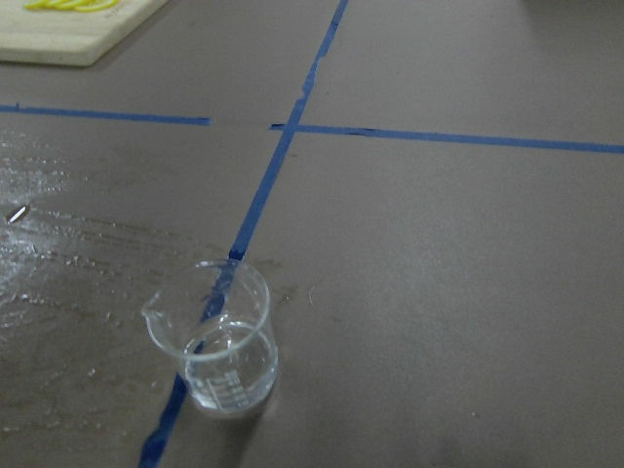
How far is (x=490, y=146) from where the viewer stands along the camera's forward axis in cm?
34.4

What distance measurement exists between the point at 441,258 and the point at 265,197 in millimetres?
127

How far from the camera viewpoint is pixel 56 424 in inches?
8.44

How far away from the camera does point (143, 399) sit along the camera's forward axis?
0.727 ft

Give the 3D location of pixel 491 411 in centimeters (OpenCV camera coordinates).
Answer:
(8.3, 8.3, 20.9)

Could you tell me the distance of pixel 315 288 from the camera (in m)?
0.263

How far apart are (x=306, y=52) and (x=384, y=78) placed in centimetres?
9.6

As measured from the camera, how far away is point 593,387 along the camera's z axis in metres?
0.215

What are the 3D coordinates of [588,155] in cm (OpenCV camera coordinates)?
(20.2, -5.7, 33.1)

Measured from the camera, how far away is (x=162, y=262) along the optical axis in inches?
11.07

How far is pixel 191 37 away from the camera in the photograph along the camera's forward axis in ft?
1.669

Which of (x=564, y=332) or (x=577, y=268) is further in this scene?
(x=577, y=268)

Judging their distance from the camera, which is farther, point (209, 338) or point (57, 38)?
point (57, 38)

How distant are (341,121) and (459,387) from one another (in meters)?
0.237

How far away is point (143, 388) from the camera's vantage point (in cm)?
22.5

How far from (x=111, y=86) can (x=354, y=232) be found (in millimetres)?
304

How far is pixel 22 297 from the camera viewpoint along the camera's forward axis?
0.880ft

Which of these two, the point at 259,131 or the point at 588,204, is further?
the point at 259,131

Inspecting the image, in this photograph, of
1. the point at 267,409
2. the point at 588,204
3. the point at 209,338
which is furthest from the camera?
the point at 588,204

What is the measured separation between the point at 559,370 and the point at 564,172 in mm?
160

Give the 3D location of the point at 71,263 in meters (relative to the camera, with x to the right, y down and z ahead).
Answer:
(-0.153, 0.020, 0.285)

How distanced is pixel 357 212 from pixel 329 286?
6.4 cm

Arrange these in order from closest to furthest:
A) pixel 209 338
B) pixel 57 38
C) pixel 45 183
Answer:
1. pixel 209 338
2. pixel 45 183
3. pixel 57 38
